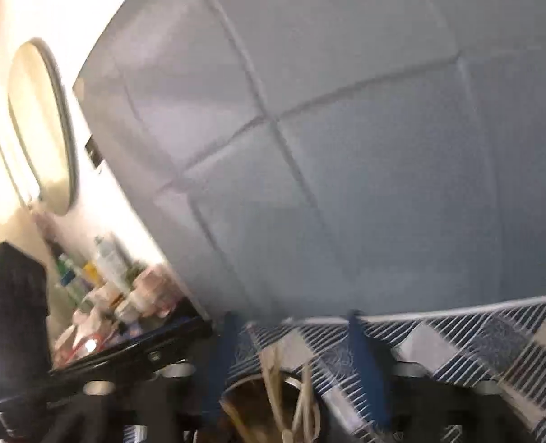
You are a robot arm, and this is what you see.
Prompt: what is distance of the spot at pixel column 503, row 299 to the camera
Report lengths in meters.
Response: Approximately 0.261 meters.

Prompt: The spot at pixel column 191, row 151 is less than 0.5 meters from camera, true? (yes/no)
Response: Yes.

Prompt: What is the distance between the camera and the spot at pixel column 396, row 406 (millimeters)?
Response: Approximately 61 millimeters.

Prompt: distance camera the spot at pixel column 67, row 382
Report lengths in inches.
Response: Approximately 3.0 inches.

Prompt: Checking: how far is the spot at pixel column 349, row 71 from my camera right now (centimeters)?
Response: Approximately 23.1 centimeters.

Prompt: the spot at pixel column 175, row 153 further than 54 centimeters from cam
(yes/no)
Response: No.

